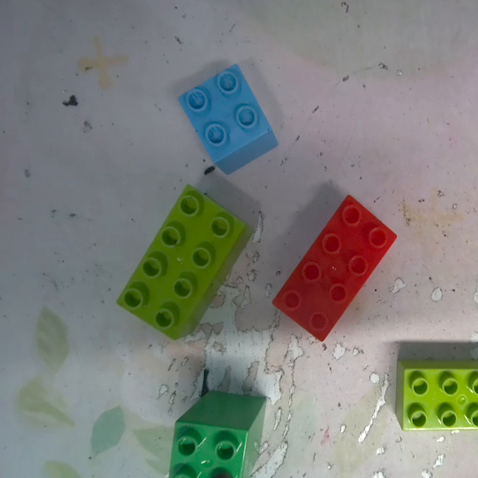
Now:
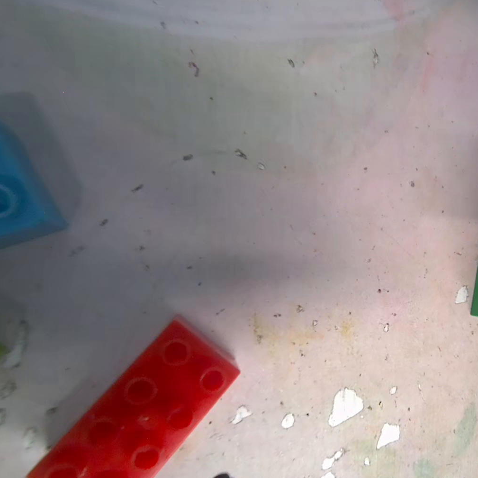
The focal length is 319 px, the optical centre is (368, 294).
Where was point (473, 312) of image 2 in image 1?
out of view
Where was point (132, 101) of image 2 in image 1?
[306, 44]
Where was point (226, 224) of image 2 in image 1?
[375, 126]
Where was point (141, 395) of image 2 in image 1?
[332, 249]
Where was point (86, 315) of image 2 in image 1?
[292, 205]
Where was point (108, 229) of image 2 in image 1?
[300, 142]
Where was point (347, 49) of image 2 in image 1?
out of view
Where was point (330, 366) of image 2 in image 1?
[472, 246]
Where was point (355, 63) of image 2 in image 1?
out of view
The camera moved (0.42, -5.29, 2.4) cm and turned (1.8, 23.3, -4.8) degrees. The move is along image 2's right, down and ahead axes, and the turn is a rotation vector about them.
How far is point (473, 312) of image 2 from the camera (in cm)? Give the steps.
Same point in image 1: out of view, so can't triangulate
Depth: about 21.0 cm
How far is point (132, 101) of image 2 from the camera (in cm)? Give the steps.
Same point in image 1: (306, 44)
Lens distortion: small, but non-square pixels can throw off triangulation
Depth: about 12.2 cm
